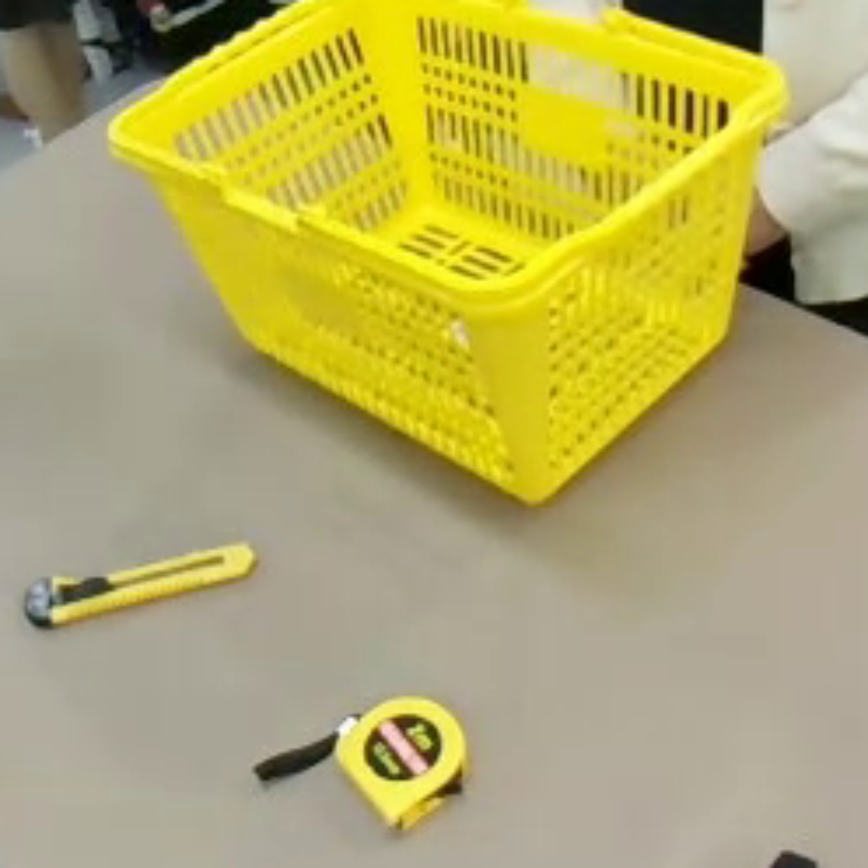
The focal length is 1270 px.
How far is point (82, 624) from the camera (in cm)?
74.7
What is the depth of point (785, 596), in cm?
64.1
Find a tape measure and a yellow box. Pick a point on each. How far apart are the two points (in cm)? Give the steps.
Tape measure: pixel (397, 750), depth ≈ 61.7 cm
Yellow box: pixel (467, 204), depth ≈ 90.7 cm
Gap in the image plane ≈ 35.8 cm
Depth gap = 90.7 - 61.7 = 29.0 cm
Distance = sqrt(gap in the image plane^2 + depth gap^2) = sqrt(35.8^2 + 29.0^2) = 46.1 cm
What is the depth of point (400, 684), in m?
0.664
